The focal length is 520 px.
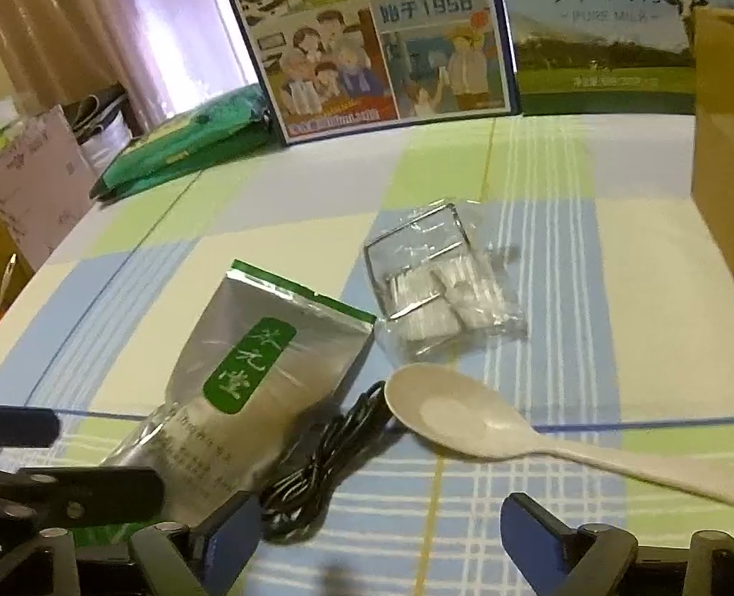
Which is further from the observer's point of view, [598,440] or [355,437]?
[355,437]

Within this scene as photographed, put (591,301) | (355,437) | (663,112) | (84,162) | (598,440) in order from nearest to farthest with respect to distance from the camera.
(598,440), (355,437), (591,301), (663,112), (84,162)

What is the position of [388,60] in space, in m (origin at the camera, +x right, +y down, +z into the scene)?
(0.017, -0.206, 0.424)

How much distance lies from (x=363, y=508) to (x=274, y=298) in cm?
11.1

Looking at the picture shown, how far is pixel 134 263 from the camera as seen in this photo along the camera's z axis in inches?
15.87

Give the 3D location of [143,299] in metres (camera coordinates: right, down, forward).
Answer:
(-0.161, -0.003, 0.358)

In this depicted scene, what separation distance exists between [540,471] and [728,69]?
21.4 centimetres

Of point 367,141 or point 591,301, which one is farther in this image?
point 367,141

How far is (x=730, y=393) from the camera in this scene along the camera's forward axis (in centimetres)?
18.8

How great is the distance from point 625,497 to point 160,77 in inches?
60.40

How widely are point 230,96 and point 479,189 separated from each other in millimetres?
297

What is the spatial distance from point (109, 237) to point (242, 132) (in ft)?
0.53

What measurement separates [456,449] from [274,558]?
8.5 cm

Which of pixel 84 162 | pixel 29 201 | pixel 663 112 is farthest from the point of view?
pixel 84 162

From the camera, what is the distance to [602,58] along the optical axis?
0.38 meters

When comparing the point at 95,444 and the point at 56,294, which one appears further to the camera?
the point at 56,294

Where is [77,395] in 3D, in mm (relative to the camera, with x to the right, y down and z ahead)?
(-186, 57, 299)

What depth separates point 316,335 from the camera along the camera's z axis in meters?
0.25

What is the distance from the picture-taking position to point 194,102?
1.41 meters

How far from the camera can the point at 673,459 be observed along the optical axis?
0.569 ft

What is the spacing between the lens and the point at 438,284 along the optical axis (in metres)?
0.25

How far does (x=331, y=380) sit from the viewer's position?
0.779ft

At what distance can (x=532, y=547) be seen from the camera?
0.10m
